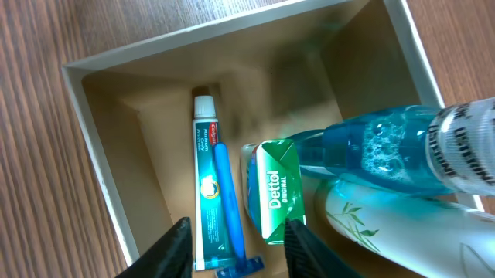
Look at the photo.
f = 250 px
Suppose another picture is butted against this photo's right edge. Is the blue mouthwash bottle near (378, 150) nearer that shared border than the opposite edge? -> Yes
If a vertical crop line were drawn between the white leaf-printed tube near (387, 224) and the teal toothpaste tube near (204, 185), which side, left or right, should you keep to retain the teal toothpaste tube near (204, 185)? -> Left
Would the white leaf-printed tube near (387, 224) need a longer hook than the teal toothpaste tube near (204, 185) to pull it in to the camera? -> No
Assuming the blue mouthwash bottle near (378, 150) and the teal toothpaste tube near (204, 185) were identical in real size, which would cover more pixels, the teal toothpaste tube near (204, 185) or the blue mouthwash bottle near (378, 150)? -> The blue mouthwash bottle
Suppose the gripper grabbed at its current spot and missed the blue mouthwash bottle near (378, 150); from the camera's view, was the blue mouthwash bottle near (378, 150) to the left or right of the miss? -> Right
